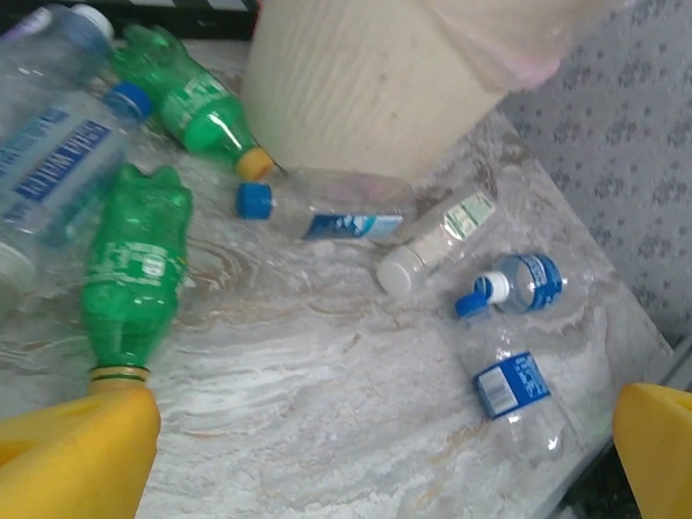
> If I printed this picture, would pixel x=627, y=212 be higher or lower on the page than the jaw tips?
Higher.
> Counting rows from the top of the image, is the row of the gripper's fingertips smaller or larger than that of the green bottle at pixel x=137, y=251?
Larger.
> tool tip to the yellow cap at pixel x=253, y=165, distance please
About 32cm.
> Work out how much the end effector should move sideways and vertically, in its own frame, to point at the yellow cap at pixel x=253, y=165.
Left by 11cm / down by 4cm.
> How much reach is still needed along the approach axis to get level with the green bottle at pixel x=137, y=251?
About 18cm.
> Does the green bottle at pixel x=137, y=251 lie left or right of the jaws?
Left.
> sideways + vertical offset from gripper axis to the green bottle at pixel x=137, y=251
Left by 15cm / down by 5cm.
